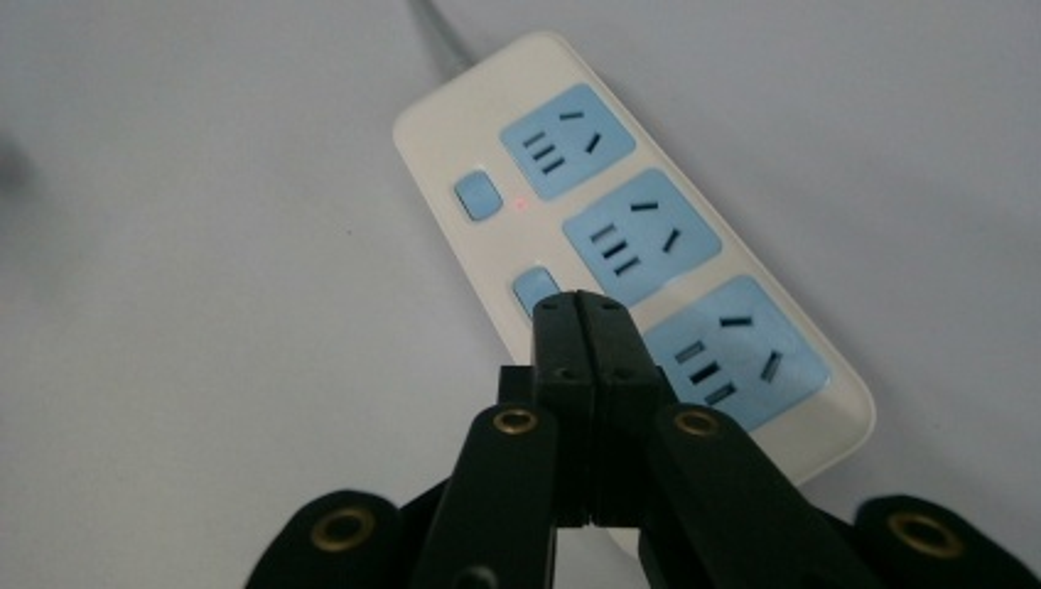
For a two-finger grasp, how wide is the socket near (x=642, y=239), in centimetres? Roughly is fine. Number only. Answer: 3
